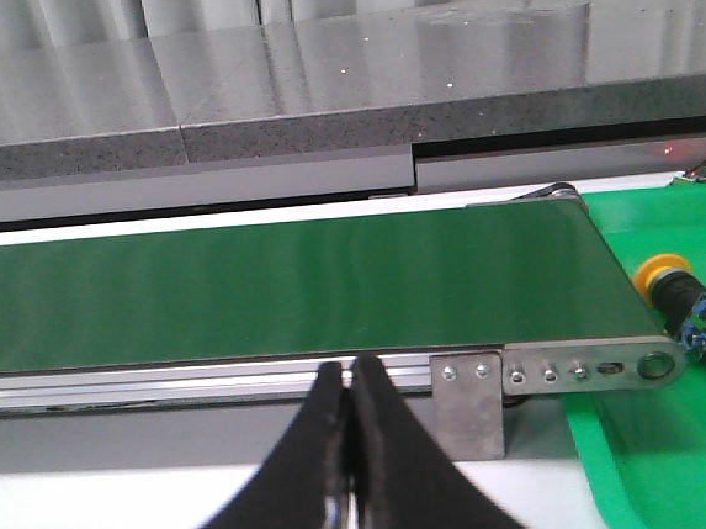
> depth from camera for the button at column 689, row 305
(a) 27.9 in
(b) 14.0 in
(b)
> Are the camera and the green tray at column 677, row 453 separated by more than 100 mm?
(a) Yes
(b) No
(a)
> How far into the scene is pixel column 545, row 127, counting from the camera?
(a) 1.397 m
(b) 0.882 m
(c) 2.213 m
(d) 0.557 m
(d)
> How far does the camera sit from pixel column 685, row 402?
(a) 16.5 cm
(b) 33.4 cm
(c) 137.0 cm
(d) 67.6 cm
(b)
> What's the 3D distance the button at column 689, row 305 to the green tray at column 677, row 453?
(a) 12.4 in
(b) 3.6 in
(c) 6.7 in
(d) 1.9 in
(b)
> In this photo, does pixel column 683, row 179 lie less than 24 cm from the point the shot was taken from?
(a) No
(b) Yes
(a)
